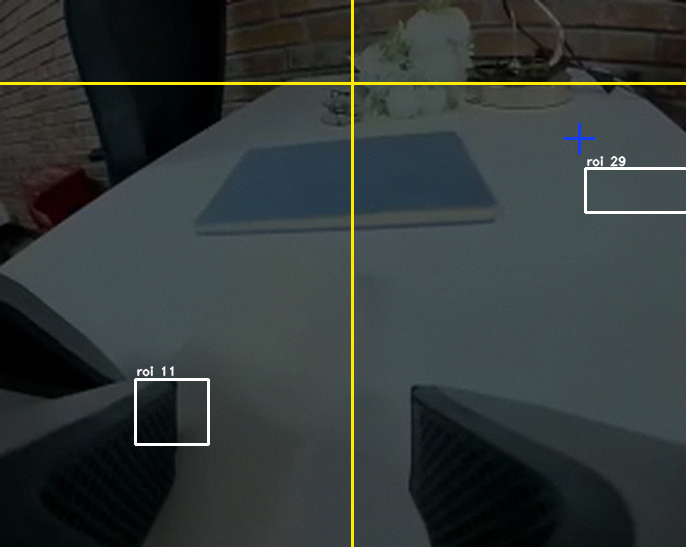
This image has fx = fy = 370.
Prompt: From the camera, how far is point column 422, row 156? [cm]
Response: 29.9 cm.

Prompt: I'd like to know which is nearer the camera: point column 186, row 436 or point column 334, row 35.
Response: Point column 186, row 436.

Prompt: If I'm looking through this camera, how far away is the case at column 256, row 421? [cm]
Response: 14.7 cm.

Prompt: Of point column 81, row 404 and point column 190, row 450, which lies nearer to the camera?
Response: Point column 81, row 404.

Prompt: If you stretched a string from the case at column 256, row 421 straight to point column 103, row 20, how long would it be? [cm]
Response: 38.0 cm.

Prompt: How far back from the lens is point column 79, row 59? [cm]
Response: 27.0 cm.

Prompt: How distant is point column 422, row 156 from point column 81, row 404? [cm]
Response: 29.3 cm.

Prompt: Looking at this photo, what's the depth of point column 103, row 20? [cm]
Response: 25.8 cm.

